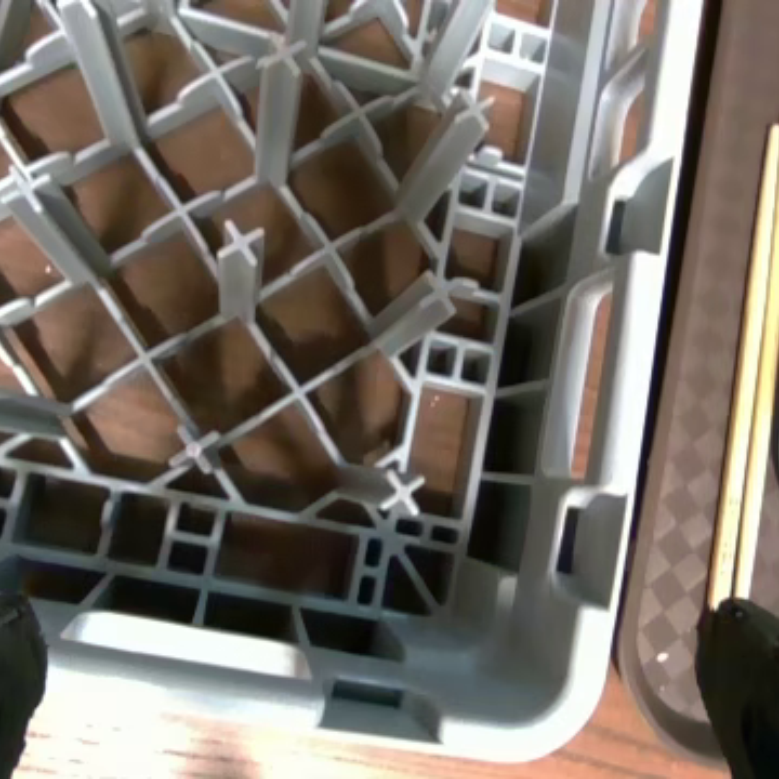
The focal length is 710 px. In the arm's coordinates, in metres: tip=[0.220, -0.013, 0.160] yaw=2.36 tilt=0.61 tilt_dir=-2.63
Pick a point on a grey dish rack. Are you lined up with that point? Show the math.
Grey dish rack: at (433, 648)
Where the gripper would land if lowered straight down: (274, 539)
Gap right in the image: about 0.048 m
Gap up in the image: about -0.030 m
Image right, in the arm's axes = (cos(yaw), sin(yaw)) = (cos(2.36), sin(2.36)) = (-0.710, 0.704)
Image up, in the arm's axes = (-sin(yaw), cos(yaw)) = (-0.704, -0.710)
Move = gap right * image right + gap up * image up = 0.048 * (-0.710, 0.704) + (-0.030) * (-0.704, -0.710) = (-0.013, 0.055) m
New position = tip + move = (0.220, -0.013) + (-0.013, 0.055) = (0.207, 0.042) m
Distance to move = sqrt((-0.013)^2 + 0.055^2) = 0.057 m
Lined up (within 0.02 m)? 0.057 >= 0.02, so no
